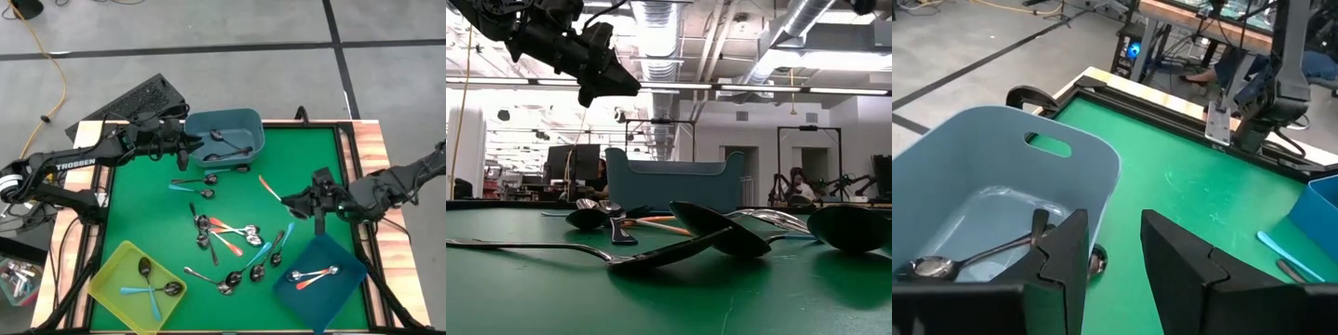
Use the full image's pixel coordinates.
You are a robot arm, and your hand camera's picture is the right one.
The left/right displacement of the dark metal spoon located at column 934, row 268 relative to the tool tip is 6 inches to the left.
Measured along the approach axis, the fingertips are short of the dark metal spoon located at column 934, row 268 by 6 inches.
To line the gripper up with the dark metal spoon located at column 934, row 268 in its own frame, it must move 5 inches down.
